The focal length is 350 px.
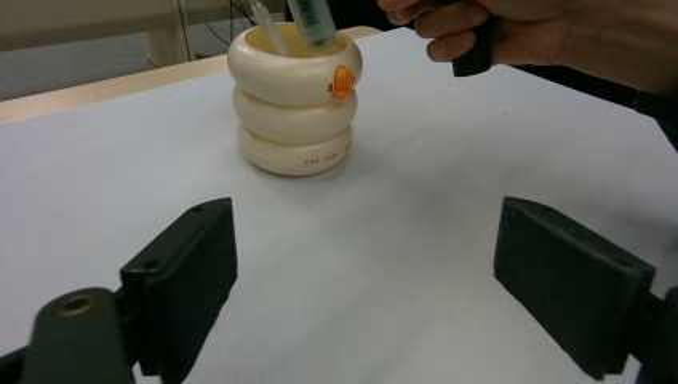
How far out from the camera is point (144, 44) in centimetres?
202.8

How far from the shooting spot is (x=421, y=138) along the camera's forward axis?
365 mm

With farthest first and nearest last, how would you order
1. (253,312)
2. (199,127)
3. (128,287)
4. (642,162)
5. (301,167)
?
(642,162) → (199,127) → (301,167) → (253,312) → (128,287)

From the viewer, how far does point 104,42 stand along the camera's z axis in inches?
82.56

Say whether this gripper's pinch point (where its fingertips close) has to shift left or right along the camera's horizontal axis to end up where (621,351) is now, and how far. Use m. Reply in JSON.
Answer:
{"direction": "right", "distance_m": 0.046}

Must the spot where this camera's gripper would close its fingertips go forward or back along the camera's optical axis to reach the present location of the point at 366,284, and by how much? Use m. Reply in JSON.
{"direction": "forward", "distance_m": 0.111}

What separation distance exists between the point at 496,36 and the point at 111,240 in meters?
0.29

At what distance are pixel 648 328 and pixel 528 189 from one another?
280mm

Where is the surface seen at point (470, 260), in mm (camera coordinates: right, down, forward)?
(94, 48, 247)

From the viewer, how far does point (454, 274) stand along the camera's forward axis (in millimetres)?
236

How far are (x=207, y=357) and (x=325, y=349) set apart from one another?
6.3 centimetres

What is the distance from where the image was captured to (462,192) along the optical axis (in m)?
0.30

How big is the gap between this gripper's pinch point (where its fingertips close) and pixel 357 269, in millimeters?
127

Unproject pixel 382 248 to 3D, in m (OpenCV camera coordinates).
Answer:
(0.031, 0.040, 0.248)

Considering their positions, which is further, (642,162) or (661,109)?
(642,162)

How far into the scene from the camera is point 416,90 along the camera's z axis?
0.45 metres

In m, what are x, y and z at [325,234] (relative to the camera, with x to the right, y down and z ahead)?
(-0.010, 0.031, 0.253)

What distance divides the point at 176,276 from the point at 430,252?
209 millimetres

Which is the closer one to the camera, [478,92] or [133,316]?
[133,316]

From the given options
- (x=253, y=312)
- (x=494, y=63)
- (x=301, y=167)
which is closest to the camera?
(x=253, y=312)

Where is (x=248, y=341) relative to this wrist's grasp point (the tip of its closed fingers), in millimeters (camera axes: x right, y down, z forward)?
(-59, 74, 76)

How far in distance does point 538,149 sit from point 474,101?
10.9 cm

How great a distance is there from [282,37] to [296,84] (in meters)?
0.08

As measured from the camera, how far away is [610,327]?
67 mm

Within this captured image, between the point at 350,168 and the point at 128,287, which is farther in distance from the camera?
the point at 350,168

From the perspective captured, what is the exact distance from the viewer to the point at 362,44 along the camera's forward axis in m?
0.57

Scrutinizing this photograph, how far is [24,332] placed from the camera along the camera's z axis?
0.18 meters
